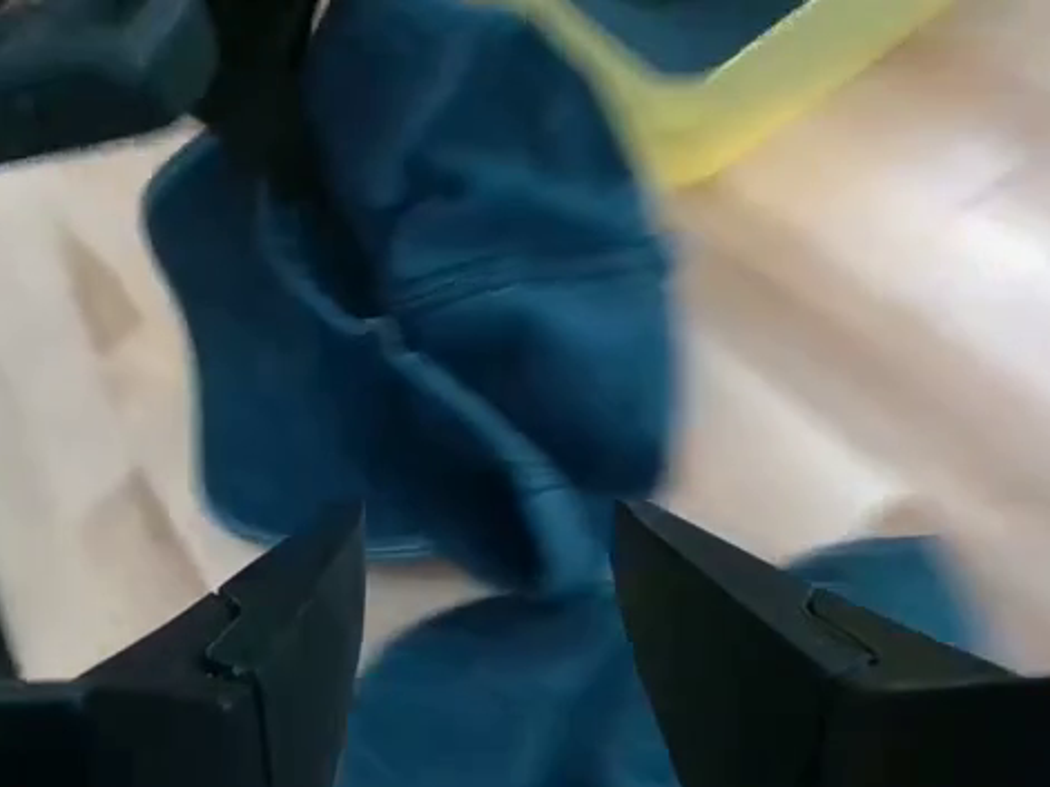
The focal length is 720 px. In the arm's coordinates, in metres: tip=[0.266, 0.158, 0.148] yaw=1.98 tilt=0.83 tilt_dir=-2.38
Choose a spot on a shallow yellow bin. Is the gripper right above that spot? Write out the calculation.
Shallow yellow bin: at (694, 119)
Spot straight below the gripper: (631, 629)
Offset right in the image ≈ 0.047 m
Offset up in the image ≈ 0.175 m
Image right, in the arm's axes = (cos(yaw), sin(yaw)) = (cos(1.98), sin(1.98)) = (-0.398, 0.917)
Image up, in the arm's axes = (-sin(yaw), cos(yaw)) = (-0.917, -0.398)
Move = offset right · image right + offset up · image up = 0.047 · (-0.398, 0.917) + 0.175 · (-0.917, -0.398) = (-0.179, -0.027) m
Target = tip + move = (0.266, 0.158) + (-0.179, -0.027) = (0.087, 0.131) m
Distance to move = √((-0.179)² + (-0.027)²) = 0.181 m
Lined up (within 0.02 m)? 0.181 ≥ 0.02, so no
